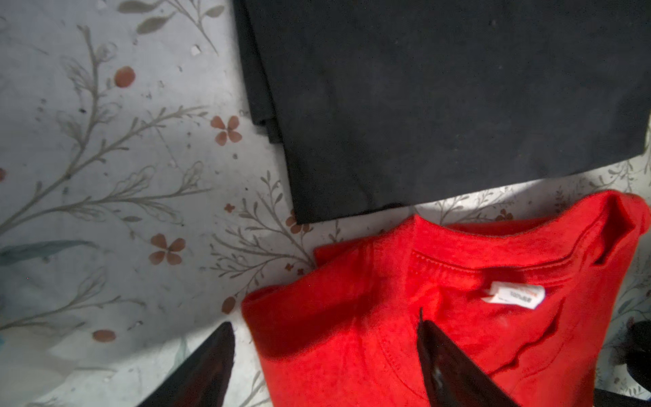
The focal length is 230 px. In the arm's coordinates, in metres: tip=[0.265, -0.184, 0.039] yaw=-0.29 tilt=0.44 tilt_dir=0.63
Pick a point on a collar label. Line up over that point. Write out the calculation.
Collar label: pixel (514, 295)
Spot straight below the gripper: (319, 324)
Error right in the picture ≈ 0.102 m
Error up in the picture ≈ 0.003 m
Picture right, in the arm's axes = (cos(yaw), sin(yaw)) = (cos(-0.29), sin(-0.29)) = (0.958, -0.286)
Picture up, in the arm's axes = (-sin(yaw), cos(yaw)) = (0.286, 0.958)
Move = error right × picture right + error up × picture up = 0.102 × (0.958, -0.286) + 0.003 × (0.286, 0.958) = (0.099, -0.026) m
Target = tip + move = (0.265, -0.184) + (0.099, -0.026) = (0.364, -0.210) m
Distance to move = √(0.099² + (-0.026)²) = 0.102 m
Lined up to begin with (within 0.02 m)? 0.102 ≥ 0.02, so no
